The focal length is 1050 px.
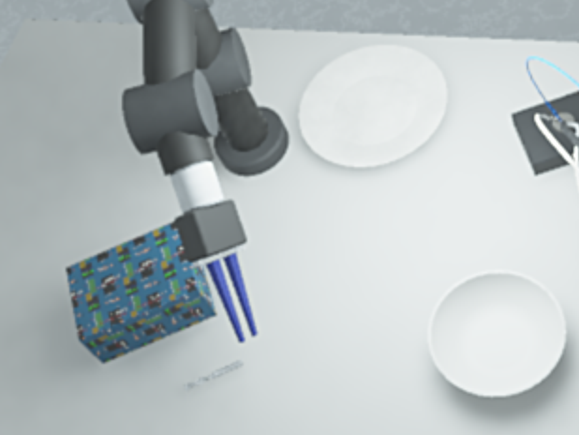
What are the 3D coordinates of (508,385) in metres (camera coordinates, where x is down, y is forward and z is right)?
(0.198, 1.255, 0.260)

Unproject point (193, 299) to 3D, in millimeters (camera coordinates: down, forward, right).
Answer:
(106, 1393, -125)

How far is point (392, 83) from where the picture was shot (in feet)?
5.107

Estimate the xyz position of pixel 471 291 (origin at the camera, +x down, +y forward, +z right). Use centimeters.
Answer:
(9.3, 132.3, 22.8)

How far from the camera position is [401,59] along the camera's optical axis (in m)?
1.563

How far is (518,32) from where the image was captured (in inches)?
103.64

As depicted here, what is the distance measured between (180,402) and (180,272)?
0.167m

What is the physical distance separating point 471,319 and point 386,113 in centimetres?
35.9

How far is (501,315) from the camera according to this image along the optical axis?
131.4 centimetres

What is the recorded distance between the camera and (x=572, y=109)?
1.409 metres

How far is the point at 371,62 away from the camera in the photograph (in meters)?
1.580

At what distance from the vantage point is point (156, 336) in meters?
1.437

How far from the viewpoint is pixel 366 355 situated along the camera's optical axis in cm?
134.5

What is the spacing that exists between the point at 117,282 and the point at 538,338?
55.4 cm

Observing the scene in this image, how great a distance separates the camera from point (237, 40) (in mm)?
1403
